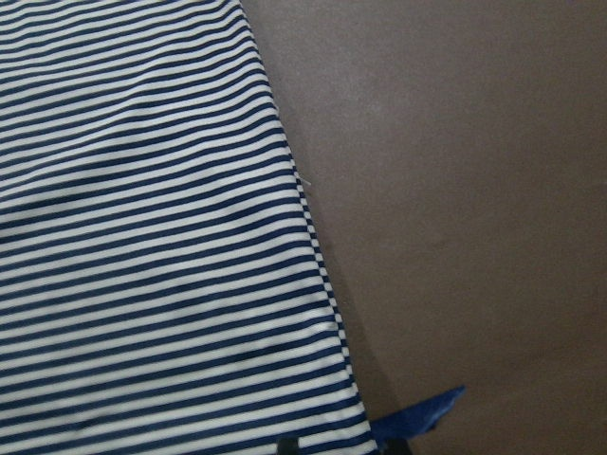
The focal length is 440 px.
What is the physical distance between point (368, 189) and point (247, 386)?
0.308 feet

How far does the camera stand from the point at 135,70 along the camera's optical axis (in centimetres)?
21.1

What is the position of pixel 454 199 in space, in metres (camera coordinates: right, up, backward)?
(0.063, 0.011, -0.185)

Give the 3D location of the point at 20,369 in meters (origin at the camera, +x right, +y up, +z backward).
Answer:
(-0.113, -0.057, -0.174)

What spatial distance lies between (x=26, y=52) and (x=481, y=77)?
22.1 cm

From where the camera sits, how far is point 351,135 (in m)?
0.196

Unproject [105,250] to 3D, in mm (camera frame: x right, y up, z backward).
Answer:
(-85, -10, -186)

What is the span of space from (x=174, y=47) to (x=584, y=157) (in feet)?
0.631

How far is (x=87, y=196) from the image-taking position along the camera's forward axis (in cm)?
19.3

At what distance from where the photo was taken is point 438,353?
169 mm

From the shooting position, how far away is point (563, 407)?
0.161 m

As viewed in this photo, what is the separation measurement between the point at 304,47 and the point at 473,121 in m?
0.086

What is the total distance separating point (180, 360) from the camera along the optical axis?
0.562 feet

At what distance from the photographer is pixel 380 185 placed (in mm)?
189

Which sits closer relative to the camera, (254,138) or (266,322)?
(266,322)

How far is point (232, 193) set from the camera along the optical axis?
187 mm

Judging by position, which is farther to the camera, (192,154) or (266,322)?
(192,154)

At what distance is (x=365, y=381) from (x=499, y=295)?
63 millimetres

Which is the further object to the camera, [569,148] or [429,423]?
[569,148]

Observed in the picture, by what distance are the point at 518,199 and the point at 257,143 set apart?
0.371 ft

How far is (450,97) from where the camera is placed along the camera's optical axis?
198 millimetres
